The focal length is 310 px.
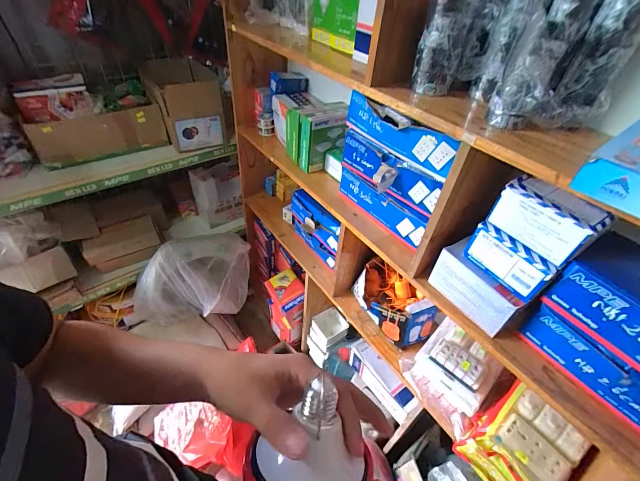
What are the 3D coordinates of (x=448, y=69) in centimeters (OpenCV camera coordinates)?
(19.6, -26.1, 47.8)

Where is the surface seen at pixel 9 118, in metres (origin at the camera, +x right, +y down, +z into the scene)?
(-0.843, -0.331, 0.847)

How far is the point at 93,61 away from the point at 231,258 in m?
0.79

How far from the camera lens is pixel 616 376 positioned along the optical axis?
1.379 feet

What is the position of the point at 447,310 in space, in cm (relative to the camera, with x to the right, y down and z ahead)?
(23.3, 12.8, 57.0)

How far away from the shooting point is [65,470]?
220 millimetres

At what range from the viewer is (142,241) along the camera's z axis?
3.878ft

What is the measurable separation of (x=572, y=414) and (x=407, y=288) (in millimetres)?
414

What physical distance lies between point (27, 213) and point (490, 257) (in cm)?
135.1

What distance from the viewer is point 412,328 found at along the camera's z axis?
2.516ft

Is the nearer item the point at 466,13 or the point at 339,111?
the point at 466,13

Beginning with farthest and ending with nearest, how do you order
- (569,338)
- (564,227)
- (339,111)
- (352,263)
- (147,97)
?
(147,97), (352,263), (339,111), (569,338), (564,227)

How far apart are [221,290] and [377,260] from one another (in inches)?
26.61

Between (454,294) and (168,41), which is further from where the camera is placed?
(168,41)

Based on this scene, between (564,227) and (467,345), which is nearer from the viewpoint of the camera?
(564,227)

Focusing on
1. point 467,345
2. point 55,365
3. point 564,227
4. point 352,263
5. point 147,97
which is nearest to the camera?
point 55,365

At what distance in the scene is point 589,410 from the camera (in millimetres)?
444

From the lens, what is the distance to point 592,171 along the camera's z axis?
0.988ft

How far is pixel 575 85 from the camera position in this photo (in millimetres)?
412

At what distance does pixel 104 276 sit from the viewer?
114.7 centimetres

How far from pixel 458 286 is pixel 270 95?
30.21 inches

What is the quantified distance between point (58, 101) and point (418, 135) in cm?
100.4

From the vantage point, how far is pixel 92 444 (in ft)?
0.82
